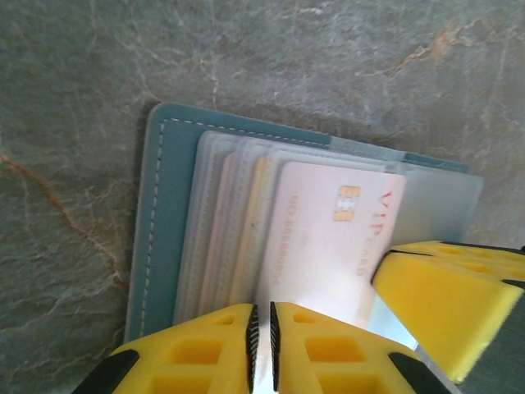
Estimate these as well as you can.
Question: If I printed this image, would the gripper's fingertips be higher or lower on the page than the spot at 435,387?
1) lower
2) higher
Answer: 2

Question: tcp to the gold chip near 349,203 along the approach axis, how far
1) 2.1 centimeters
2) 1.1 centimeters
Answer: 1

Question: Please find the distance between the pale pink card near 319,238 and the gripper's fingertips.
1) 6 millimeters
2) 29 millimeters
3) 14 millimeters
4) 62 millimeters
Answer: 2

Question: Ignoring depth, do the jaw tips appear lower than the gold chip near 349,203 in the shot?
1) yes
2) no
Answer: 1

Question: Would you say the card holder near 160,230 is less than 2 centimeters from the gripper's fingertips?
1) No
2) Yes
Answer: 1

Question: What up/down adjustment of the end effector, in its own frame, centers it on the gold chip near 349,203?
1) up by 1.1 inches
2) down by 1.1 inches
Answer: 1

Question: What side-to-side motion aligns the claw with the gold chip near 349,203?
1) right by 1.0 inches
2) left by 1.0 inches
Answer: 1

